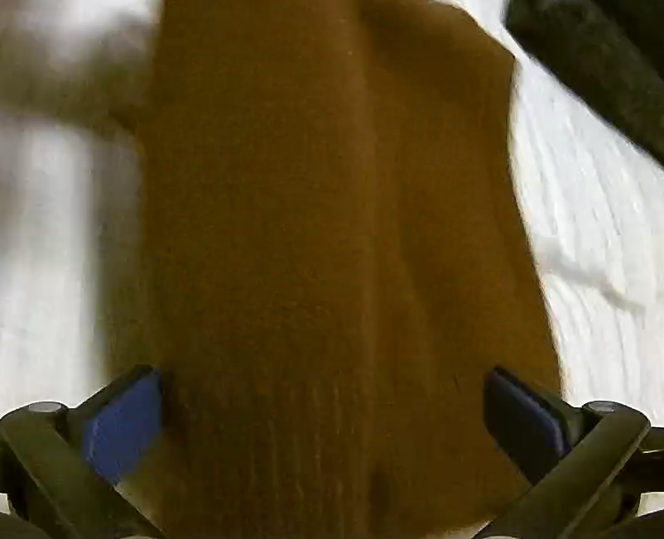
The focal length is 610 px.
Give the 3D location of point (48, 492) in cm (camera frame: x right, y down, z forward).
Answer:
(-3.5, 2.9, 6.7)

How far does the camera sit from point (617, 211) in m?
0.424

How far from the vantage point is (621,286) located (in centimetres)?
38.7

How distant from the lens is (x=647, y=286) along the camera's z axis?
1.360 feet

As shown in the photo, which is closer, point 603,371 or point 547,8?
point 603,371

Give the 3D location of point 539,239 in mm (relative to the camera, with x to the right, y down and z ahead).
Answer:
(122, -16, 343)

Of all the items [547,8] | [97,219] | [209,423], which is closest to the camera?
[209,423]

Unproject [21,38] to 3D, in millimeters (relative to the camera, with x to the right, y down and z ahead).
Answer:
(-117, -85, 196)

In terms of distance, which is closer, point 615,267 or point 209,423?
point 209,423

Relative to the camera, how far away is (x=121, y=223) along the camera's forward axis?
0.200 m

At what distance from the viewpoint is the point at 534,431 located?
0.338 feet

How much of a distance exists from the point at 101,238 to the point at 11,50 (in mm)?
81

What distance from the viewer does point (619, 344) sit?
0.361 meters

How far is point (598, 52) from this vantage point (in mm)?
482

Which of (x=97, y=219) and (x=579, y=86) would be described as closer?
(x=97, y=219)

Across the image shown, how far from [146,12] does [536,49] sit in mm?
328

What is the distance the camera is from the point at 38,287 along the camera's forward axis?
175mm

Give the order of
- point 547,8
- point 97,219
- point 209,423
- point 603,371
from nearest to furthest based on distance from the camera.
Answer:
1. point 209,423
2. point 97,219
3. point 603,371
4. point 547,8

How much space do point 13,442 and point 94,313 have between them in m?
0.111

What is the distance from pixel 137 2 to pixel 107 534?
0.762ft

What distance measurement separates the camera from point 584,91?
466mm

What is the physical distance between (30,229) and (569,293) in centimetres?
28.9

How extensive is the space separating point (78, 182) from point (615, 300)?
1.098 feet
